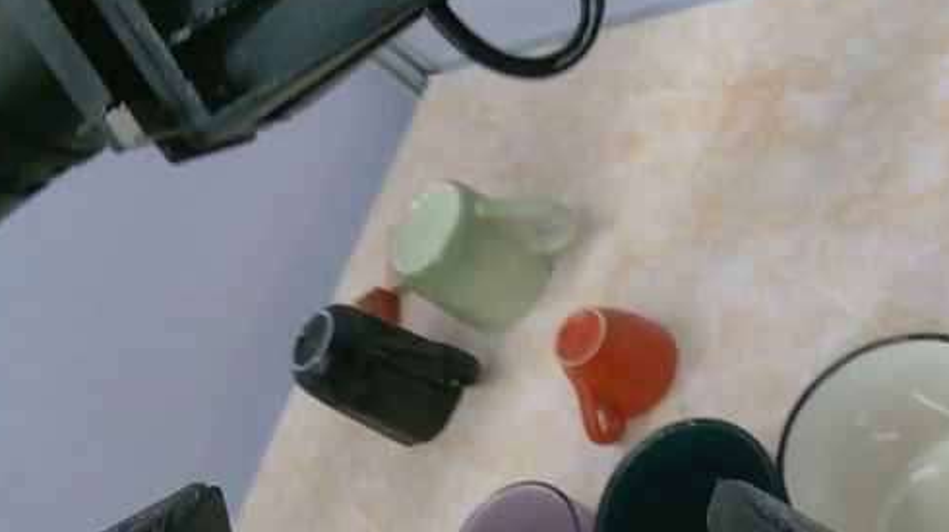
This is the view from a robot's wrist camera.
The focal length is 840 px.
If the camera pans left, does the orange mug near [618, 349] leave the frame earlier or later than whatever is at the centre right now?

earlier

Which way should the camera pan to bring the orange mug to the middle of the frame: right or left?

right

